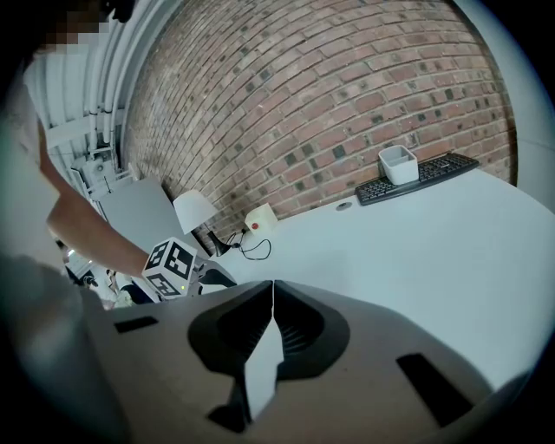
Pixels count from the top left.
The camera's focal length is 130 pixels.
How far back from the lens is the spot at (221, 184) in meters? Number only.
0.70
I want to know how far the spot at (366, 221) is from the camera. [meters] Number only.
0.30
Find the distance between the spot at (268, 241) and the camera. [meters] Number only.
0.51
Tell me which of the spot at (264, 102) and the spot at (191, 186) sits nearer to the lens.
spot at (264, 102)
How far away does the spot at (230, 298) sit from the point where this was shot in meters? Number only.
0.07
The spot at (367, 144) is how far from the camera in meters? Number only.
0.37
